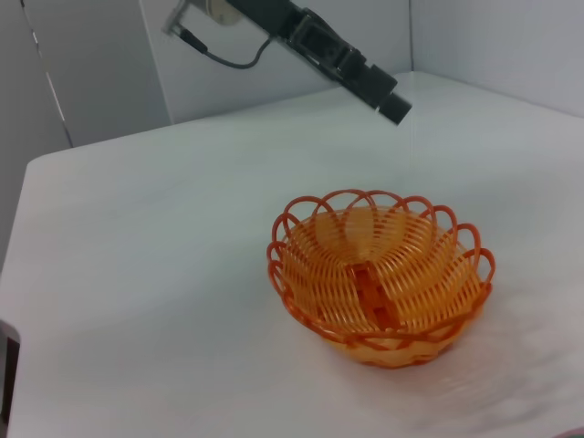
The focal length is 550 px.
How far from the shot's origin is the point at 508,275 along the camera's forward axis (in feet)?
1.195

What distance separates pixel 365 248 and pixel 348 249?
0.040ft

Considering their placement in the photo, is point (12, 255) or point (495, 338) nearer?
point (495, 338)

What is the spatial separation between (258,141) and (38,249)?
290 millimetres

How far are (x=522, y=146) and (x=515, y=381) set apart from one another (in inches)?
12.98

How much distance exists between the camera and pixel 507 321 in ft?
1.062

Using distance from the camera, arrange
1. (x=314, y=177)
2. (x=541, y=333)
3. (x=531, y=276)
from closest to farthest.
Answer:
(x=541, y=333) → (x=531, y=276) → (x=314, y=177)

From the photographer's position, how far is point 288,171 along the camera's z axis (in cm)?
58.7

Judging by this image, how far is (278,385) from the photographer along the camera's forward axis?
0.304 metres

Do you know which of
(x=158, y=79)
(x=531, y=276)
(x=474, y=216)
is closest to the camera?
(x=531, y=276)

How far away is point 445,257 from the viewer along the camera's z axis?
1.136 feet

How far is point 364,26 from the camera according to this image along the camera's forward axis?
83.4cm

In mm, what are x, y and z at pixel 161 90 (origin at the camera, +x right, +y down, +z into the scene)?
(-196, -186, 797)

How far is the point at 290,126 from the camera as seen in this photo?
72.7 cm

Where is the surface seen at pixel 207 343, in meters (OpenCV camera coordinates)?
(-0.056, 0.077, 0.345)

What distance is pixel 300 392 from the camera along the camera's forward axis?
0.972 ft

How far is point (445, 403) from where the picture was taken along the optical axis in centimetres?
27.6

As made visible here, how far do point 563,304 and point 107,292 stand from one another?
313mm

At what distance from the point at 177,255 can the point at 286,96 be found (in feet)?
1.486

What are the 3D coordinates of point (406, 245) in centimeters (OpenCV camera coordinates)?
(7.5, 1.8, 38.2)

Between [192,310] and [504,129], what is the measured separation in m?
0.404

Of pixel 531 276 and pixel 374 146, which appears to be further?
pixel 374 146

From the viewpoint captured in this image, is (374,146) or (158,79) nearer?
(374,146)
